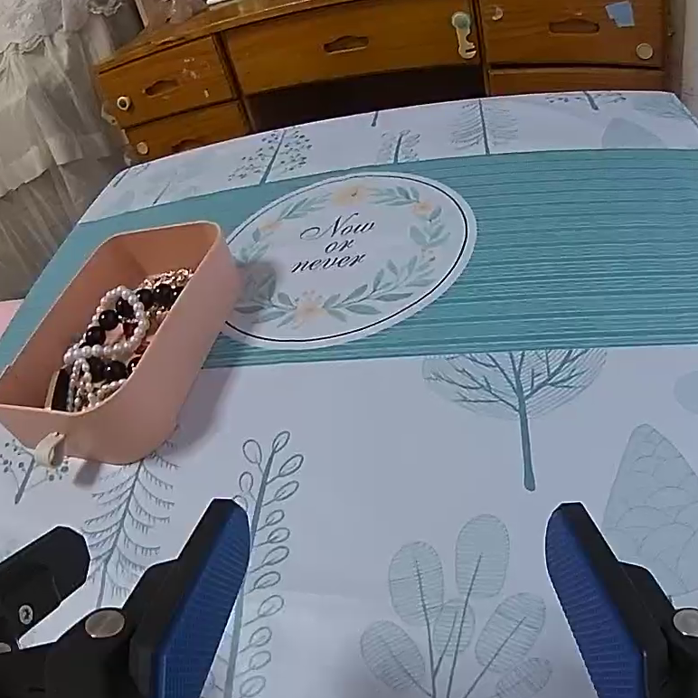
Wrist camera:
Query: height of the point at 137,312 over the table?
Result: Around 3.0 cm.
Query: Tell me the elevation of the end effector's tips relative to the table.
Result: Around 10.7 cm.
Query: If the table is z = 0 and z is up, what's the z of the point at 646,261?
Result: Around 0.0 cm.
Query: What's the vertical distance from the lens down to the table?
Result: Around 22.7 cm.
